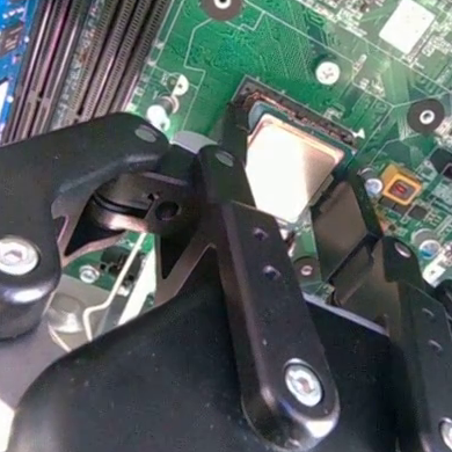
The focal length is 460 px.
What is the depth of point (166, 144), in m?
0.111
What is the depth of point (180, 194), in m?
0.108
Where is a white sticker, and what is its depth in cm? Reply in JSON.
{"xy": [410, 21], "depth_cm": 13.6}
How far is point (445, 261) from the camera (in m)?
0.184
